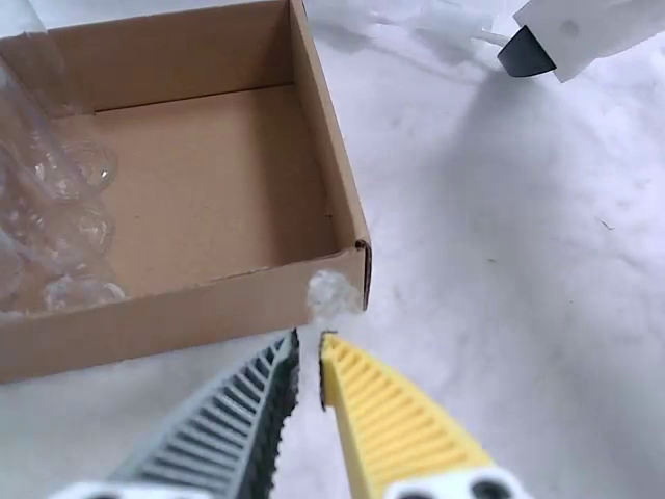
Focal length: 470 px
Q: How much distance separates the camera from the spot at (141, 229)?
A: about 24 cm
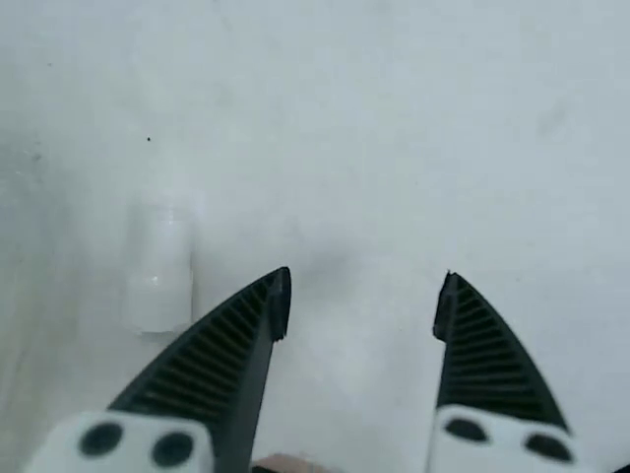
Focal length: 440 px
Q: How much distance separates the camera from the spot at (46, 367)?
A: about 19 cm
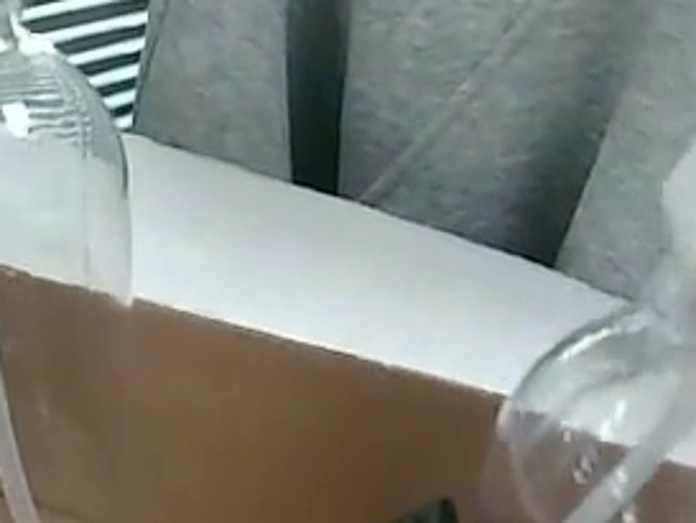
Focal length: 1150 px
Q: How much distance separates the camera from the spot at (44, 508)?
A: about 18 cm
